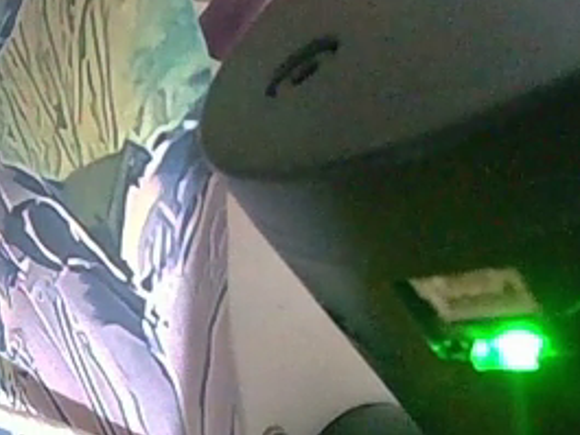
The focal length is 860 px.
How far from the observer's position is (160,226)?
9.6 cm

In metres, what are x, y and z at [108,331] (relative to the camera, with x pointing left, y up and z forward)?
(0.022, -0.014, 0.102)

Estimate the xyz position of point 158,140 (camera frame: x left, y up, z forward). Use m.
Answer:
(0.015, 0.008, 0.094)

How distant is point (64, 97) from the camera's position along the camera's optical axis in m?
0.10

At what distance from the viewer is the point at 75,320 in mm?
106

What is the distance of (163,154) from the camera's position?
3.70 inches

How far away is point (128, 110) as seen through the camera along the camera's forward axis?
0.318 ft

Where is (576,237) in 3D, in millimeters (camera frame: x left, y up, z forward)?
(-17, -1, 54)

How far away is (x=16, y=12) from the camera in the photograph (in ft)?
0.35

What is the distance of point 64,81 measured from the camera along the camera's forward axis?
0.10 metres

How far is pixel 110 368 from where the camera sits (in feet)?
0.34

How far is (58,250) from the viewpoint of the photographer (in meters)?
0.11
